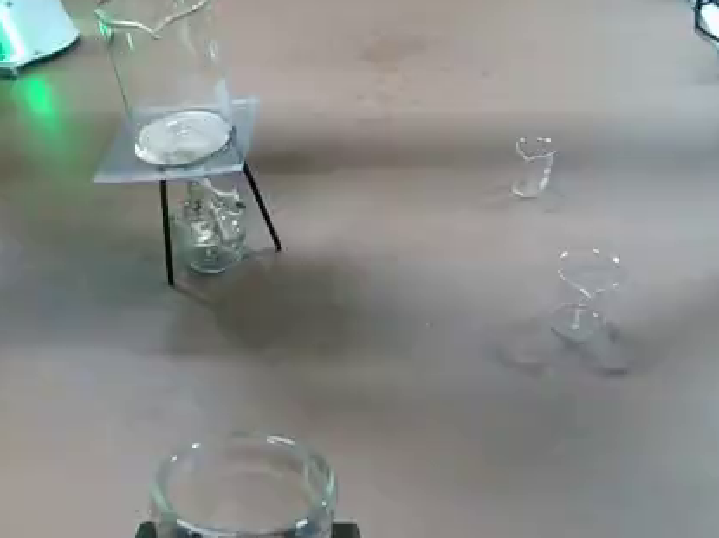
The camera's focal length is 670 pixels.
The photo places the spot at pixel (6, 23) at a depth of ninety-nine centimetres.
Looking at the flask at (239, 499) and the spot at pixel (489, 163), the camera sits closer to the flask at (239, 499).
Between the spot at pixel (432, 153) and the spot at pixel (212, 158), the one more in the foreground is the spot at pixel (212, 158).
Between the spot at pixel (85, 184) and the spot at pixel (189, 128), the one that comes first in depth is the spot at pixel (189, 128).
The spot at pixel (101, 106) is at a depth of ninety-two centimetres.
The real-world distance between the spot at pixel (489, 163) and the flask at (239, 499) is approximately sixty-five centimetres.
